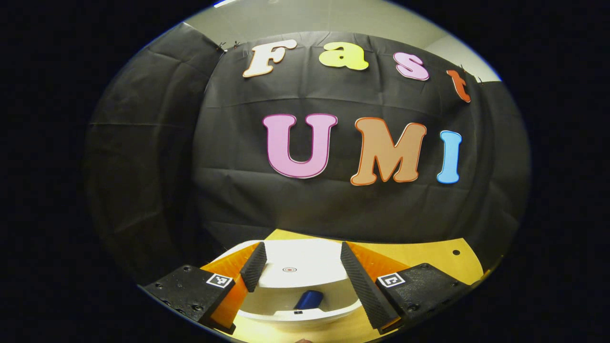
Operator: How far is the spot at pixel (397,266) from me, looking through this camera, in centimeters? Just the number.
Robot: 7.5
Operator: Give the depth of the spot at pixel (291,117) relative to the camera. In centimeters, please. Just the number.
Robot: 59.1
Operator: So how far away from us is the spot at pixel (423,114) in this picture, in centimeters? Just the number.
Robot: 45.0
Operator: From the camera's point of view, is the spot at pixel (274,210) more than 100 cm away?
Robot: no
